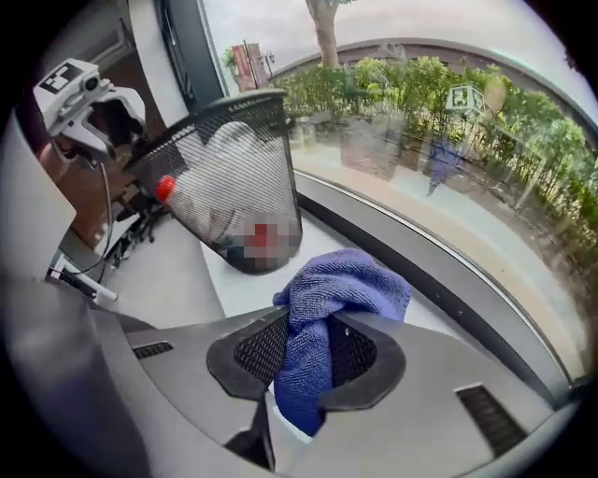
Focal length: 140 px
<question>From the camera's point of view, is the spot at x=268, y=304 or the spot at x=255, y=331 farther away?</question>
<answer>The spot at x=268, y=304.</answer>
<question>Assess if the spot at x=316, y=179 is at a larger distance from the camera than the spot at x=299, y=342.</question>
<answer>Yes.</answer>
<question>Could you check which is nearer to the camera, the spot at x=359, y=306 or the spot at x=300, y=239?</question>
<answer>The spot at x=359, y=306.</answer>
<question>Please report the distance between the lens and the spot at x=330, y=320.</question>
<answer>86 mm.</answer>
